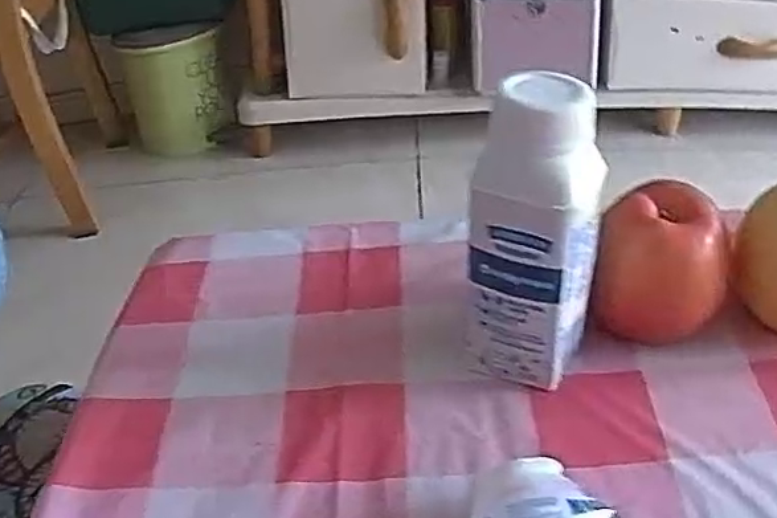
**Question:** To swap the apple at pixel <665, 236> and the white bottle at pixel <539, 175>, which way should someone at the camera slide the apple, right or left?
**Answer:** left

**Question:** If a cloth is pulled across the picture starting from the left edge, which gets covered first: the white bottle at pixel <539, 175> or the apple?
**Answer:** the white bottle

